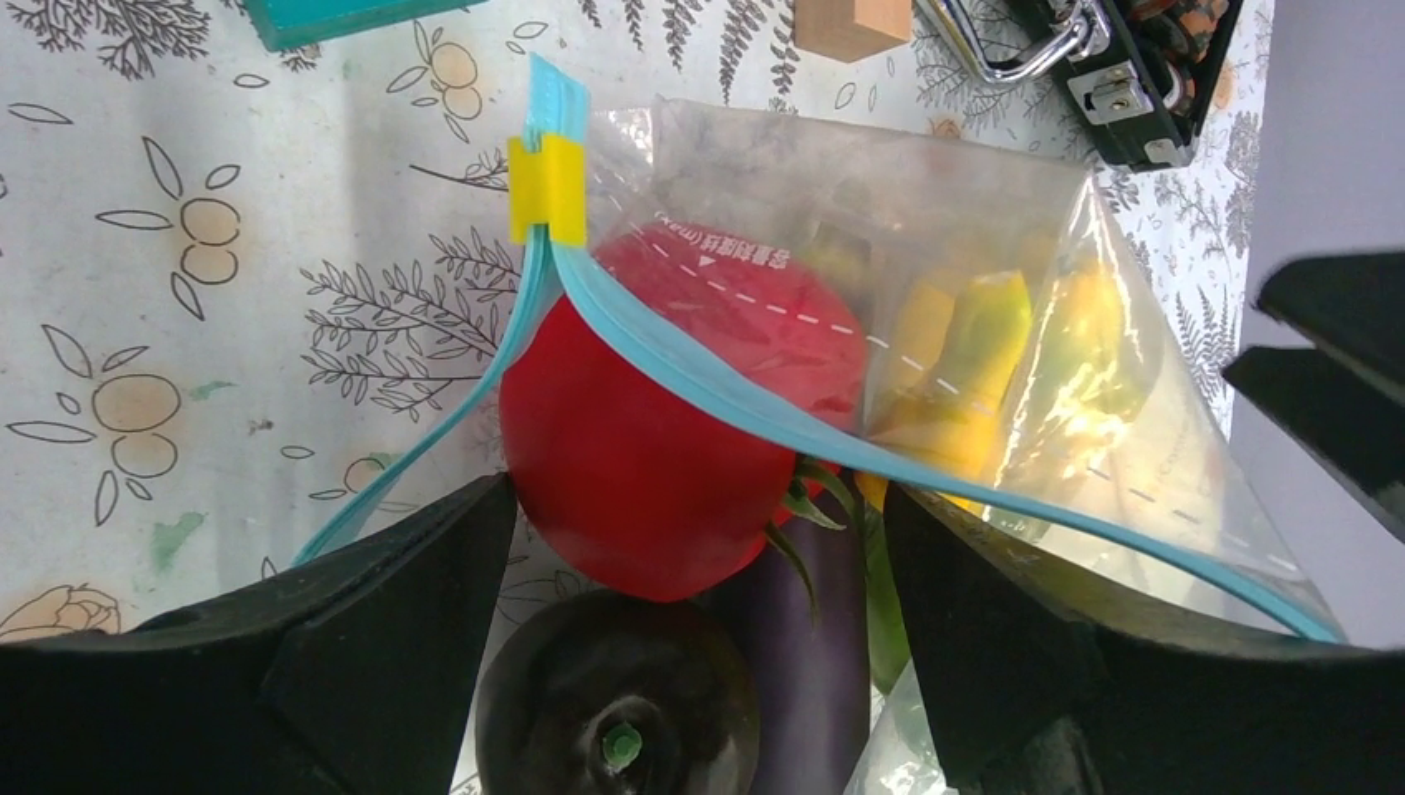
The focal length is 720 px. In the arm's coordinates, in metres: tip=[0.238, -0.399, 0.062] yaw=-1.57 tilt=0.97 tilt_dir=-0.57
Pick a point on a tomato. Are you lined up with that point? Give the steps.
Tomato: at (655, 438)
Where the gripper would land if it went straight down: (695, 494)
Error right in the image ≈ -0.018 m
Error up in the image ≈ 0.015 m
Image right, in the arm's axes = (cos(yaw), sin(yaw)) = (cos(-1.57), sin(-1.57)) = (0.001, -1.000)
Image up, in the arm's axes = (-sin(yaw), cos(yaw)) = (1.000, 0.001)
Move = error right × image right + error up × image up = -0.018 × (0.001, -1.000) + 0.015 × (1.000, 0.001) = (0.015, 0.018) m
Target = tip + move = (0.238, -0.399) + (0.015, 0.018) = (0.253, -0.381) m
Length of the move = √(0.015² + 0.018²) = 0.023 m
Lined up (within 0.02 m)? 0.023 ≥ 0.02, so no
